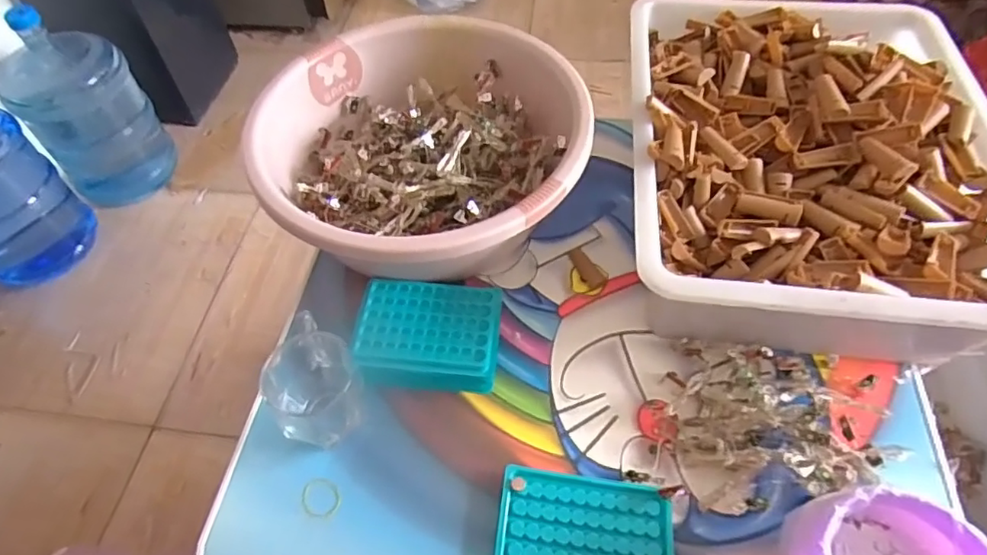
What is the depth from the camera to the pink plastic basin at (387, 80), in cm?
60.8
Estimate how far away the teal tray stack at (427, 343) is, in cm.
53.6
